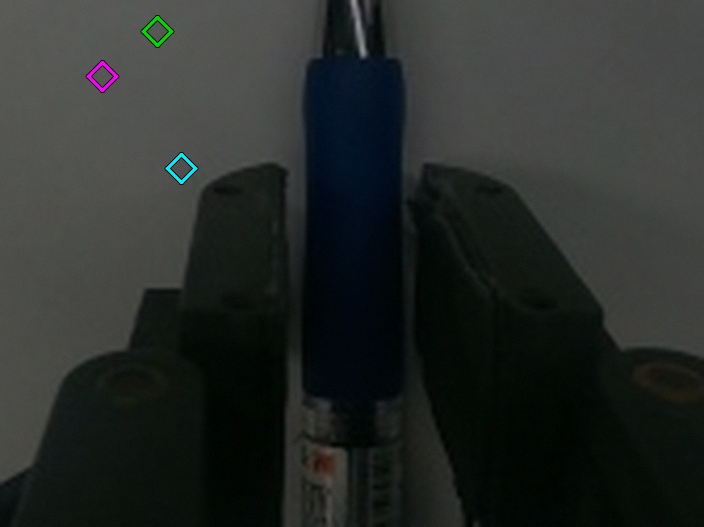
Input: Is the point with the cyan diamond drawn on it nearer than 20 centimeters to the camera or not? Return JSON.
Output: {"estimate": true}
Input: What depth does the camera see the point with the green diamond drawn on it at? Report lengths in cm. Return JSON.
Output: {"estimate_cm": 11.2}
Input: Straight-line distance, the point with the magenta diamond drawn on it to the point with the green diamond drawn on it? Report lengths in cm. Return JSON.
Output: {"estimate_cm": 0.9}
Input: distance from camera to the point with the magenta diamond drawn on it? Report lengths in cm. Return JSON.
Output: {"estimate_cm": 11.3}
